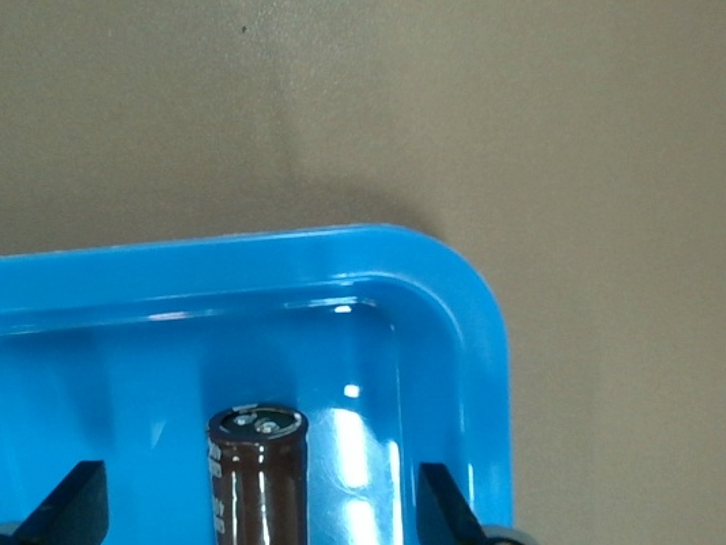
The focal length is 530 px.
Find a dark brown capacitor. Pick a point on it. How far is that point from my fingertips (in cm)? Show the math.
Where the fingertips would meet: at (262, 491), depth ≈ 16.4 cm
Dark brown capacitor: at (256, 439), depth ≈ 14.2 cm
Forward = object depth − fingertip depth = 14.2 − 16.4 = -2.2 cm
Right of the fingertips ≈ 0.0 cm
Down from the fingertips ≈ -2.3 cm
Distance = √(forward² + right² + down²) = √((-2.2)² + 0.0² + (-2.3)²) = 3.2 cm
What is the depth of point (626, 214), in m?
0.165
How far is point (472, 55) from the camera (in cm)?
15.8
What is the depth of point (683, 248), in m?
0.167
